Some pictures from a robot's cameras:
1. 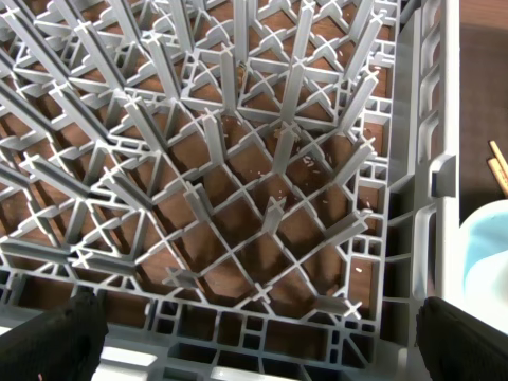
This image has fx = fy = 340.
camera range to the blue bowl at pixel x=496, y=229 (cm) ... 27
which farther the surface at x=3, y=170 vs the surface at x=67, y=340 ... surface at x=3, y=170
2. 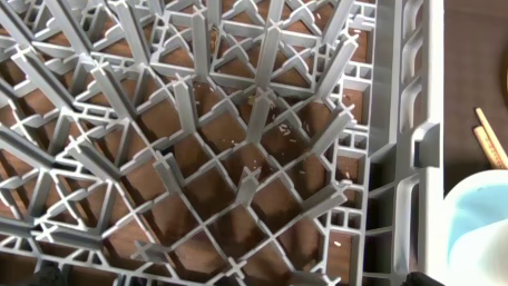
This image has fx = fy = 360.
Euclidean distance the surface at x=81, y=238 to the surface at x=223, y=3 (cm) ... 25
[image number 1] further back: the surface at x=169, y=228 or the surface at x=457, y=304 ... surface at x=169, y=228
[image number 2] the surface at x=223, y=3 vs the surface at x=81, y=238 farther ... surface at x=223, y=3
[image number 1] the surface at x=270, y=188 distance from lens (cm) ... 30
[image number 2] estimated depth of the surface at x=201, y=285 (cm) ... 26
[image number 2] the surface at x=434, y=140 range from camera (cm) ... 23
